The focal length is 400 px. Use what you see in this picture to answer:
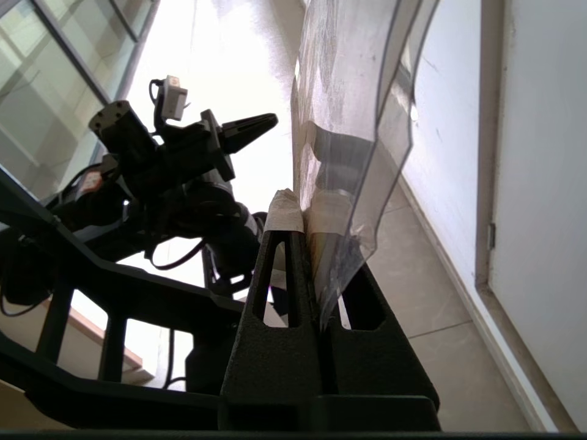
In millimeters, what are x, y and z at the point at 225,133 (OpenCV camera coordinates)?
(-80, -103, 471)

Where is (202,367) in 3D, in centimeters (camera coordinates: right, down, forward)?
(-5.8, 9.3, 24.8)

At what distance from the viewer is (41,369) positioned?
0.511ft

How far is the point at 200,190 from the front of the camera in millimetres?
486

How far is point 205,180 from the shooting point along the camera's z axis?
0.492 meters

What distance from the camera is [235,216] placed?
53.5cm

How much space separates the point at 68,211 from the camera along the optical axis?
0.461 meters

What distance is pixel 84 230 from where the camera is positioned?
1.573 feet

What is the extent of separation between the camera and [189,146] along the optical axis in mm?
453

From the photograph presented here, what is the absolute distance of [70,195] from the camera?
466mm

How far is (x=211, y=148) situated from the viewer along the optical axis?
445 mm

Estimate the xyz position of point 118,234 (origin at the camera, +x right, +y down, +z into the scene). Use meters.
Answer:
(-0.216, 0.019, 0.479)
